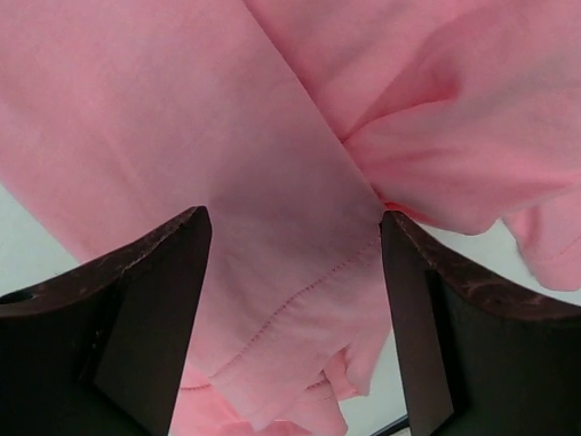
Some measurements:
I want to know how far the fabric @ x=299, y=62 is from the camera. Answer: 0.146 m
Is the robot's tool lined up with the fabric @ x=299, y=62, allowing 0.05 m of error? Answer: Yes
